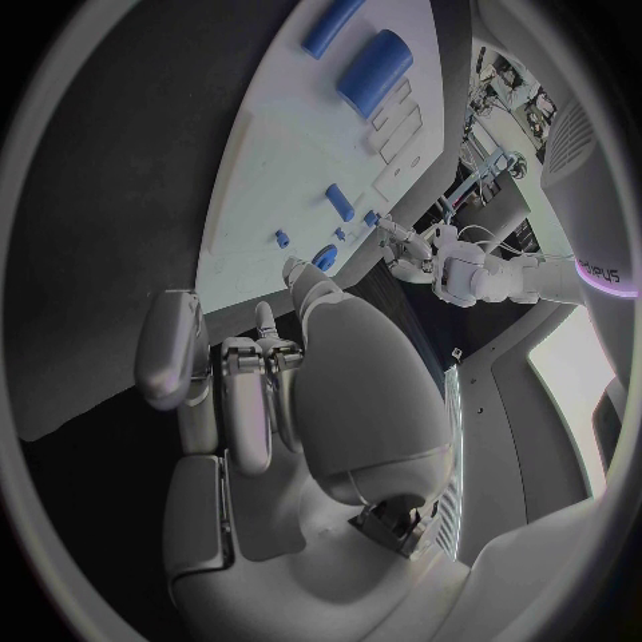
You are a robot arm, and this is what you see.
For the point at x=262, y=214 versus the point at x=240, y=257, the deeper object is the point at x=240, y=257.
The estimated depth of the point at x=224, y=298 from the camera is 0.241 meters.
Depth comparison of the point at x=363, y=262 and the point at x=297, y=130: the farther is the point at x=363, y=262.
The range from the camera to the point at x=309, y=151 is 0.131 meters.
The estimated depth of the point at x=296, y=162 from the camera is 0.132 meters.
The segment joining the point at x=240, y=257 and the point at x=262, y=214 has a length of 0.064 meters.
